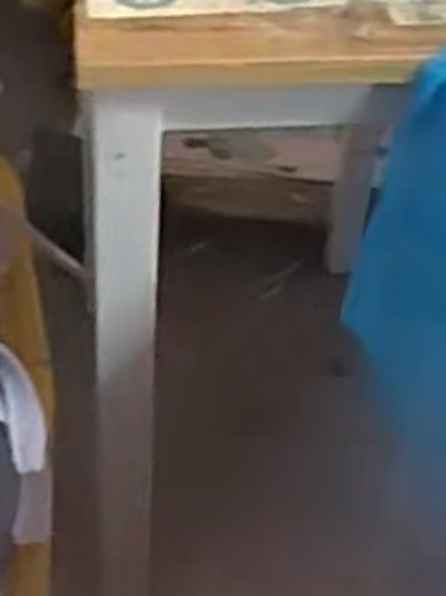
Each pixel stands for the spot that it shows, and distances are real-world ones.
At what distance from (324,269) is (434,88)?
3.472 feet

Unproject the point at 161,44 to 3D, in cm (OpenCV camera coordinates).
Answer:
(-3.5, -14.7, 67.4)

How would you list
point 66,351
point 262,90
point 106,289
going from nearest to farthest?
point 262,90
point 106,289
point 66,351

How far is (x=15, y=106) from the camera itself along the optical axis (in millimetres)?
1694

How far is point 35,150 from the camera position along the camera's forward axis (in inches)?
67.75

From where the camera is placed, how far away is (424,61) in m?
0.69

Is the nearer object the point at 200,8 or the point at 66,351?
the point at 200,8

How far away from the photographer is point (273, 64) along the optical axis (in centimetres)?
67.2

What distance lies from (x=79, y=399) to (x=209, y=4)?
0.95 metres

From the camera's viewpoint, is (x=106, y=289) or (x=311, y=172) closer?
(x=106, y=289)

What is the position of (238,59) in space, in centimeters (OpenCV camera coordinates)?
(0.9, -13.7, 67.3)

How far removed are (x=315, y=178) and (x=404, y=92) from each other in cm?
99.9

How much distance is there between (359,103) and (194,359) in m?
0.84

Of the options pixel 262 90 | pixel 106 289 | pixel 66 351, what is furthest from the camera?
pixel 66 351

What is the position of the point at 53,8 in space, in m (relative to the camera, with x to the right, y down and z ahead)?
(-0.275, -0.472, 1.882)

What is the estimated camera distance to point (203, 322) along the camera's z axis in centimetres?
154.4

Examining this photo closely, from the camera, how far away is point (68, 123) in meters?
1.68

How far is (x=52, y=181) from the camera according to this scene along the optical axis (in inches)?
68.60

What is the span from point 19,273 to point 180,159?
671mm

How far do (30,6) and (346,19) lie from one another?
130.1 cm

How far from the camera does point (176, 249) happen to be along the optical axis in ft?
5.77

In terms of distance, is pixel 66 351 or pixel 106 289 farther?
pixel 66 351

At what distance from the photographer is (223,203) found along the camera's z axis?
5.688 ft
